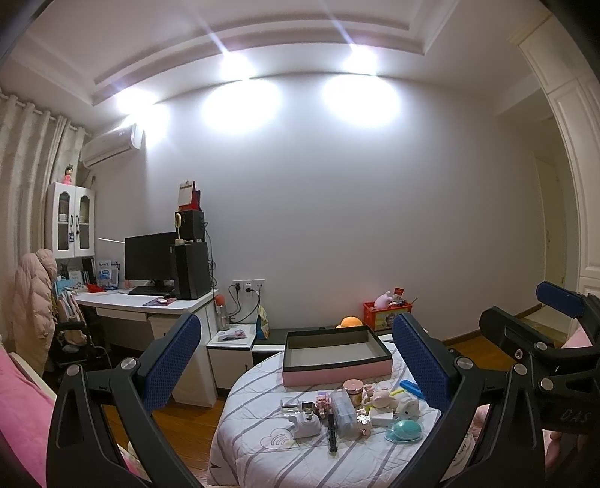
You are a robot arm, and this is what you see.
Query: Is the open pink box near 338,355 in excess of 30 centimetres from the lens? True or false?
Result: true
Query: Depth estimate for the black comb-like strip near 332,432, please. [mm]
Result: Roughly 311 millimetres from the viewpoint.
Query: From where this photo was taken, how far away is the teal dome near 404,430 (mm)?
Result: About 269 millimetres from the camera.
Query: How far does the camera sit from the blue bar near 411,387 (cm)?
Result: Estimated at 40.3 centimetres.
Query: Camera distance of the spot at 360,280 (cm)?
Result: 168.2 centimetres.
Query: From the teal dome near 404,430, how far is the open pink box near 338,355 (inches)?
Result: About 14.9 inches.
